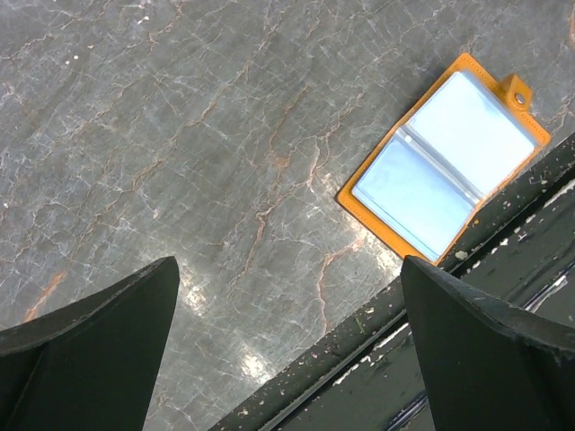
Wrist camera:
Depth check: is the point at (494, 317) in front of the point at (71, 169) from the camera's point of view? True or false? True.
What depth would a depth sensor at the camera report for the point at (192, 391), in inches? 12.0 inches.
Is the point at (154, 250) at a shallower depth than the point at (563, 147)? True or false? True.
dist the point at (192, 391) to the point at (71, 169), in inches? 7.6 inches.
Depth estimate for the point at (330, 413), please. Use inches. 12.5 inches.
Please report the distance between the lens and the point at (253, 185). Use inches. 12.2 inches.
